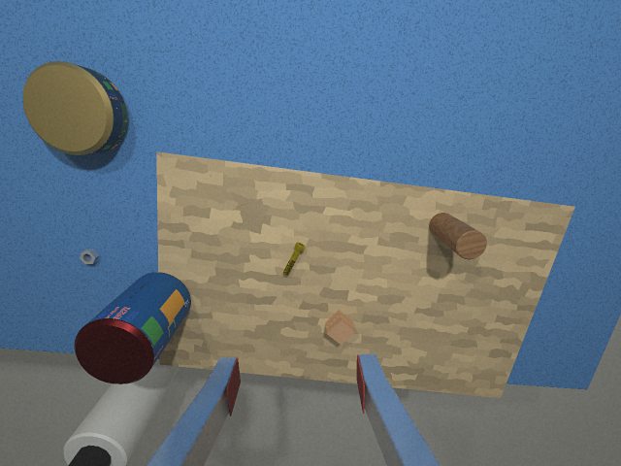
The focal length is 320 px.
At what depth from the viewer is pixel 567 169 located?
1.180 ft

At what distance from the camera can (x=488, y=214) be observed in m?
0.374

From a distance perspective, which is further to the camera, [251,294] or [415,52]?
[251,294]

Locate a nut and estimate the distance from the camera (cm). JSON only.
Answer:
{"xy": [86, 258], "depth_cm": 38.2}

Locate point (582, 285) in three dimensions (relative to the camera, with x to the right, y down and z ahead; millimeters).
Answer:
(347, 68, 405)

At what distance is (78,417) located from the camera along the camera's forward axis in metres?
1.378

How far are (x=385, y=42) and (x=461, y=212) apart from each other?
203 mm

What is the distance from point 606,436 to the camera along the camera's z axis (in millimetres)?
1442

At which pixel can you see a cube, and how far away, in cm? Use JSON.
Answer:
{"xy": [340, 327], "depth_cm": 38.9}

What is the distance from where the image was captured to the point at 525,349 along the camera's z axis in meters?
0.433

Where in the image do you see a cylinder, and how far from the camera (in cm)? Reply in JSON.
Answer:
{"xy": [458, 236], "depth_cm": 30.8}

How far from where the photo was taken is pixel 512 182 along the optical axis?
0.363m

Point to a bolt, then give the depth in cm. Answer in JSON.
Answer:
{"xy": [294, 257], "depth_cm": 37.7}

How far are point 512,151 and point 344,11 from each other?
234mm

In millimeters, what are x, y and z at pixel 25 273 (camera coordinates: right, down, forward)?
(-352, 50, 392)

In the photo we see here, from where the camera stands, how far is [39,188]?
1.182ft

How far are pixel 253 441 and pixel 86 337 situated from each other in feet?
4.649

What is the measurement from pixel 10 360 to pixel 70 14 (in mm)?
1566

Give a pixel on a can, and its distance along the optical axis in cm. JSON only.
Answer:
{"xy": [133, 329], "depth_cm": 29.2}

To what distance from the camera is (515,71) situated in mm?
329

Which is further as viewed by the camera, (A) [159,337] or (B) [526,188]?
(B) [526,188]
